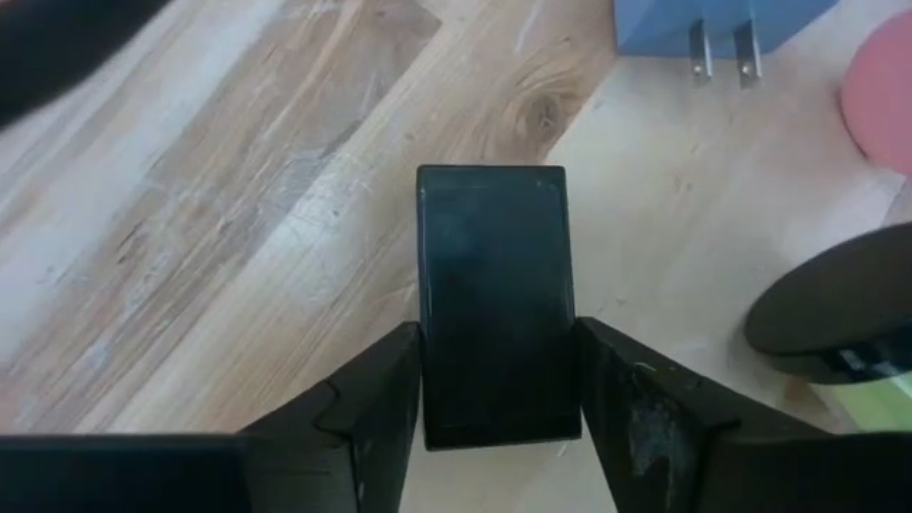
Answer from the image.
[request] Suppose the arm on whichever side of the frame is closer handles the blue plug block at [713, 22]. Is that the right-side arm?
[reply] yes
[request] A puck slides from the blue plug block at [713, 22] horizontally toward the right border of the image. Will it go over the image's central vertical line?
[reply] no
[request] Viewing this photo on a small screen that starts at the top and scrolls down, which of the small black rectangular block at [496, 271] or the blue plug block at [713, 22] comes into view first?
[reply] the blue plug block
